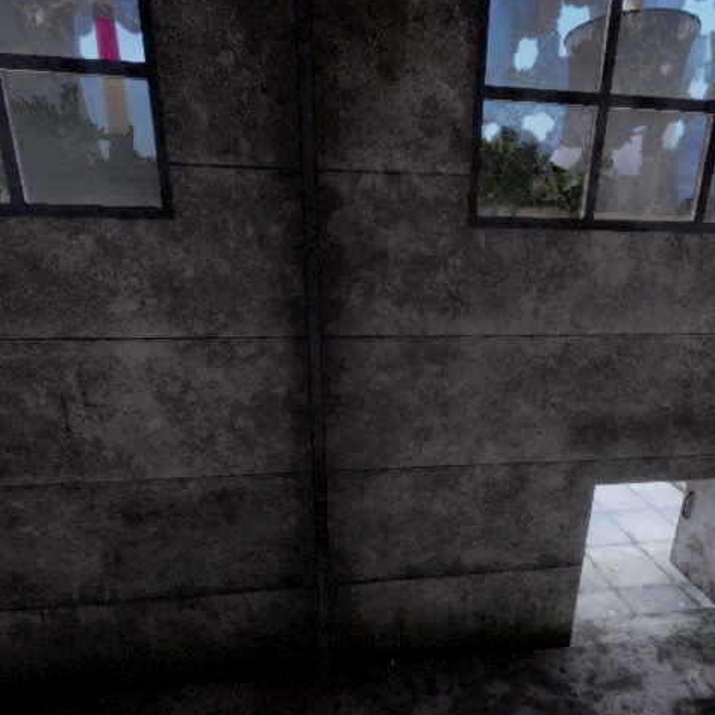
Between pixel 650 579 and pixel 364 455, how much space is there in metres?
5.30

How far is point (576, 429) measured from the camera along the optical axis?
476 centimetres

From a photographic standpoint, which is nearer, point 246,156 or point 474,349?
point 246,156

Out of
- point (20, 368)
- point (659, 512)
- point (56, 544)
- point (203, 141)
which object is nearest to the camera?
point (203, 141)

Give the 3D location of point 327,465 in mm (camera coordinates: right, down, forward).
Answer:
(-269, 1068, 4700)

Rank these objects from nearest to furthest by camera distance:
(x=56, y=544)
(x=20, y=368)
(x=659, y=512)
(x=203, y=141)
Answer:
(x=203, y=141) < (x=20, y=368) < (x=56, y=544) < (x=659, y=512)

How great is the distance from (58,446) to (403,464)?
3.12 metres

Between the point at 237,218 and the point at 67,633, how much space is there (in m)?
4.45

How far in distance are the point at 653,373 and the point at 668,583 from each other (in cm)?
404

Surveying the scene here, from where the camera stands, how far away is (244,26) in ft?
12.6

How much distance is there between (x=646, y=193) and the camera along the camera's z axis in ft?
121

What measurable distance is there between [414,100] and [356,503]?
3.64m

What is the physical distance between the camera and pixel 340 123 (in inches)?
158

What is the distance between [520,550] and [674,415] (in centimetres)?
218

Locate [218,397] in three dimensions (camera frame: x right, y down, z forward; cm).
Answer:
(-122, 38, 448)

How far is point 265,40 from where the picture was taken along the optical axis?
3.86m

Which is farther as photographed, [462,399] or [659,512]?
[659,512]

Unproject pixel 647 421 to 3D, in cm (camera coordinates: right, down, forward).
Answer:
(305, 68, 478)

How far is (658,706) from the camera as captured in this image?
4637 mm

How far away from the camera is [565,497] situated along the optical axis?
195 inches

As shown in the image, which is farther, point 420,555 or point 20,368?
point 420,555

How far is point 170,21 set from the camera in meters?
3.81

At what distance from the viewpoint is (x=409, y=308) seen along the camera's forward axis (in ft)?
14.4
